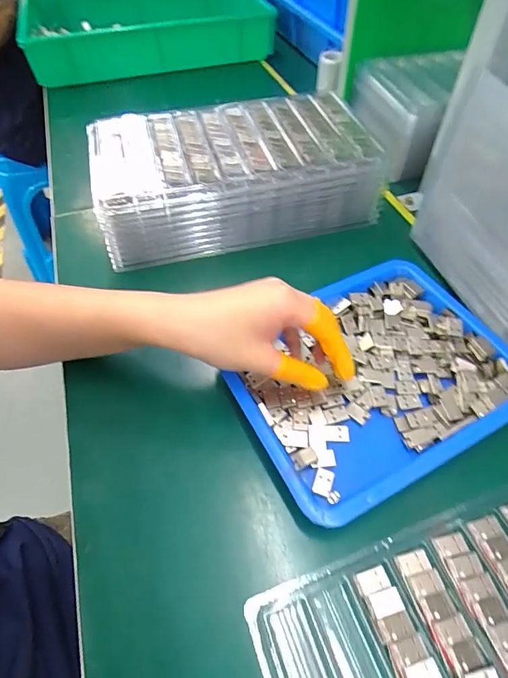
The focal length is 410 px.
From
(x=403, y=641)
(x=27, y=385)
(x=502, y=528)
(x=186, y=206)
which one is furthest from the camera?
(x=27, y=385)

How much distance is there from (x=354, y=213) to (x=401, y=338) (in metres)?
0.17

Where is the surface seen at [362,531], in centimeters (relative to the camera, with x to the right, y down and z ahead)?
(7.3, 13.0, 27.8)

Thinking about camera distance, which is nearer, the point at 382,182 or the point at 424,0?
the point at 382,182

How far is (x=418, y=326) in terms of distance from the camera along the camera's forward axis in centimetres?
36.6

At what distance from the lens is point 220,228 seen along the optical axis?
0.42m

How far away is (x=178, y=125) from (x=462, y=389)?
39.4cm

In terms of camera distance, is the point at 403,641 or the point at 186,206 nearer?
the point at 403,641

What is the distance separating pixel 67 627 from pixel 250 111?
55.0 centimetres

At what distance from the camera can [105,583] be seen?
261mm

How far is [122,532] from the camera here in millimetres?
282

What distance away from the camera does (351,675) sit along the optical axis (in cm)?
22.7

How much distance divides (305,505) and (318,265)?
0.30 m

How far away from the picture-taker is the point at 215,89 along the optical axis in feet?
2.69

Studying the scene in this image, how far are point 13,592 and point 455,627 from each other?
0.34m

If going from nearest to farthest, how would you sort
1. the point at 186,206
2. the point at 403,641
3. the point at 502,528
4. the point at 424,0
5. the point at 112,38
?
the point at 403,641, the point at 502,528, the point at 186,206, the point at 424,0, the point at 112,38

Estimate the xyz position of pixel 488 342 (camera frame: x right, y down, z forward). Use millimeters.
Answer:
(191, 3, 333)

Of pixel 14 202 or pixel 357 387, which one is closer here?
pixel 357 387

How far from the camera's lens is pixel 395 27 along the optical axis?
63.8 centimetres

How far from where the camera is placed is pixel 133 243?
42.0cm

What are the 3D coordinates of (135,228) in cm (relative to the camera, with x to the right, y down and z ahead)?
(-11.8, -10.9, 40.7)

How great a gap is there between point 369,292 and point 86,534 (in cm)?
30.2

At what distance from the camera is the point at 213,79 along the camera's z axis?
0.79 m
